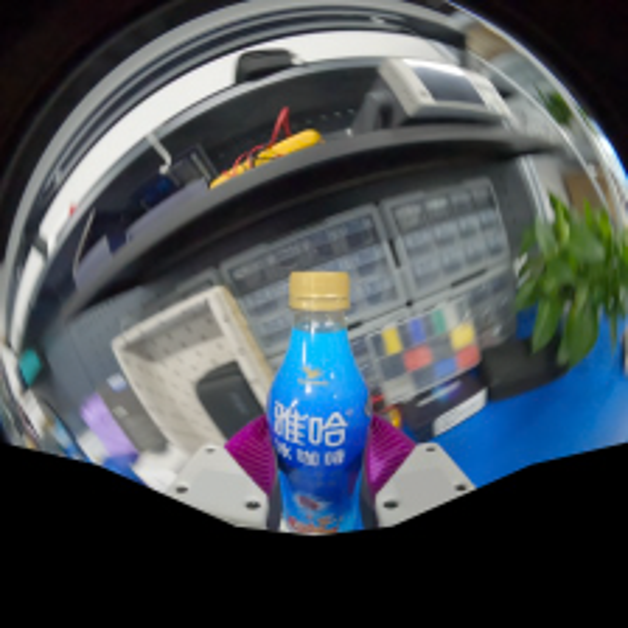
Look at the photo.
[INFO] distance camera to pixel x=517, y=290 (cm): 41.2
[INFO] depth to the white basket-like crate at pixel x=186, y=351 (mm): 406
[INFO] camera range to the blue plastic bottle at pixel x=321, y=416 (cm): 9.4
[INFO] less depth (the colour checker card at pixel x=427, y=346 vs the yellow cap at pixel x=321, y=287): yellow cap
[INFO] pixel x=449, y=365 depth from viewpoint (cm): 37.9
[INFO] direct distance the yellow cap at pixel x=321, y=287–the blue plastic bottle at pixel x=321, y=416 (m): 0.053
